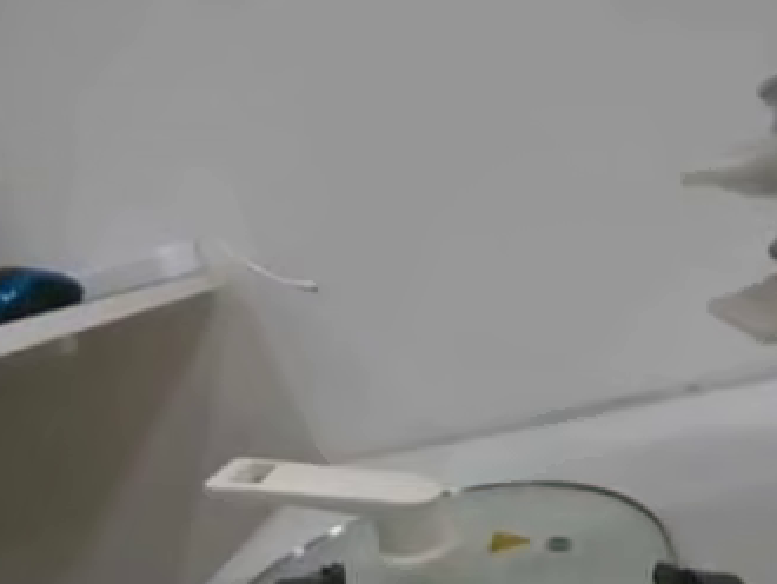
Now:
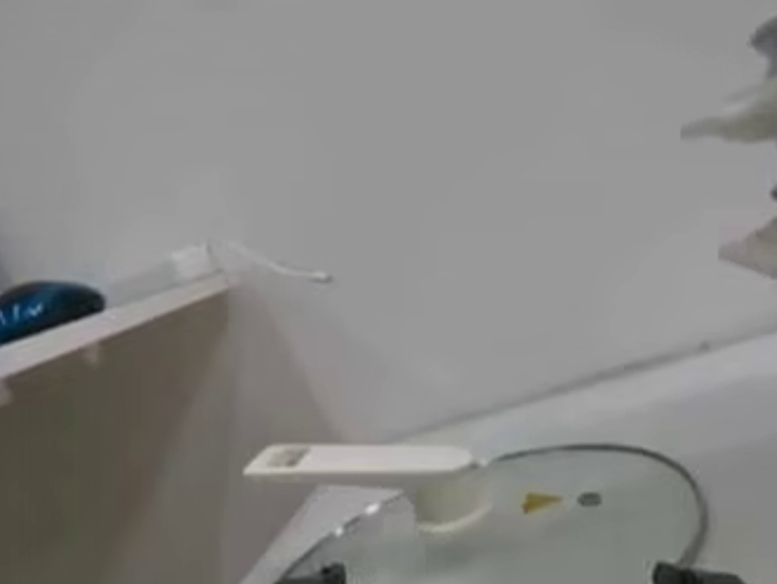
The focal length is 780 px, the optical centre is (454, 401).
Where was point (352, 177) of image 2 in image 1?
[348, 188]
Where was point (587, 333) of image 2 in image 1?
[574, 366]
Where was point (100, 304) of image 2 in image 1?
[78, 296]
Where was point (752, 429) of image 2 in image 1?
[731, 484]
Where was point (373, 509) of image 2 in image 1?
[337, 531]
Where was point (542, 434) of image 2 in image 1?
[519, 467]
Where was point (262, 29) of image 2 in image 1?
[270, 30]
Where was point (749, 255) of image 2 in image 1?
[739, 314]
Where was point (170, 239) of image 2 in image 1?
[159, 233]
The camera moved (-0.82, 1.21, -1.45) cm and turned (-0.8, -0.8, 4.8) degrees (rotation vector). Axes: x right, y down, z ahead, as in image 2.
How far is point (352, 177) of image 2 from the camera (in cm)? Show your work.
Same point in image 1: (348, 188)
Lens distortion: small
Without the rotation = (348, 188) rotated by (0.8, 0.8, -4.8) degrees = (341, 186)
Parallax in x = 341 − 352 = -11 px
Pixels from centre = 341 − 454 = -113 px
Depth = (focal length × move right − pixels from centre × move ahead) ÷ parallax = (780 × (-0.82) − (-113) × (-1.45)) ÷ (-11) = (-639.6 − 163.85) ÷ (-11) = -803.45 ÷ (-11) = 73.0 cm
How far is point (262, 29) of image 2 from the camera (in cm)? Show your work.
Same point in image 1: (270, 30)
Lens distortion: small
Without the rotation = (270, 30) rotated by (0.8, 0.8, -4.8) degrees = (249, 34)
Parallax in x = 249 − 262 = -13 px
Pixels from centre = 249 − 454 = -205 px
Depth = (focal length × move right − pixels from centre × move ahead) ÷ parallax = (780 × (-0.82) − (-205) × (-1.45)) ÷ (-13) = (-639.6 − 297.25) ÷ (-13) = -936.85 ÷ (-13) = 72.1 cm
